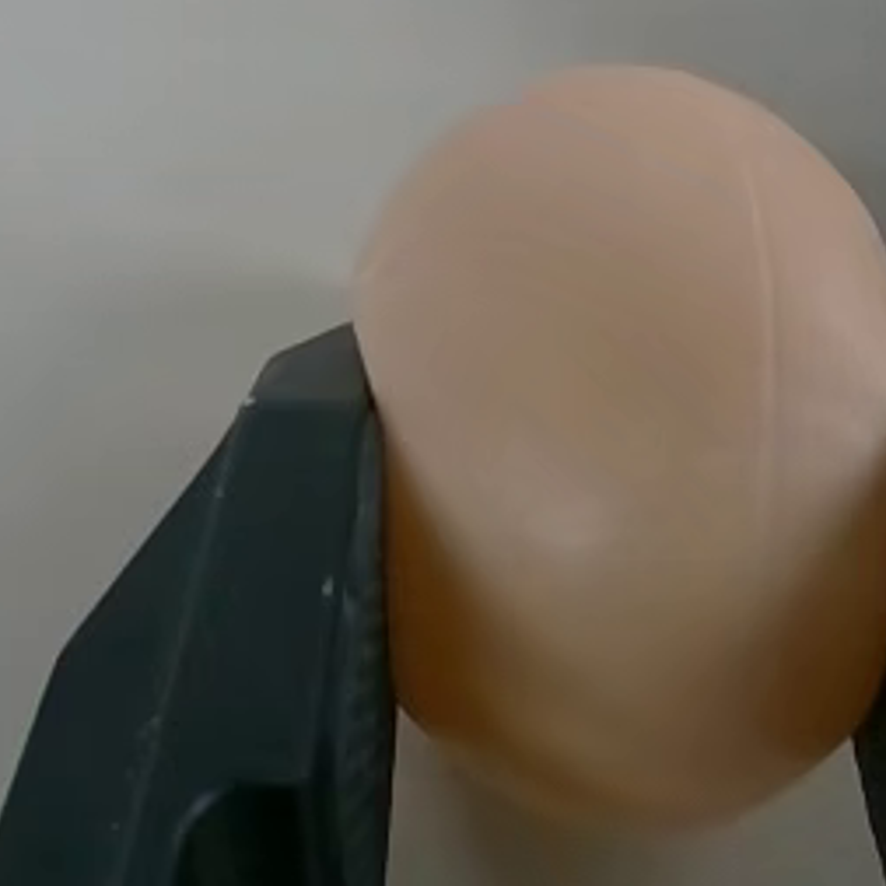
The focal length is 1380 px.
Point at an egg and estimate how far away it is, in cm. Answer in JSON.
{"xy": [628, 306], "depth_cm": 7.6}
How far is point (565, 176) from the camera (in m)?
0.082
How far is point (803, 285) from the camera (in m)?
0.077
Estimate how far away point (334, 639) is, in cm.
6.4
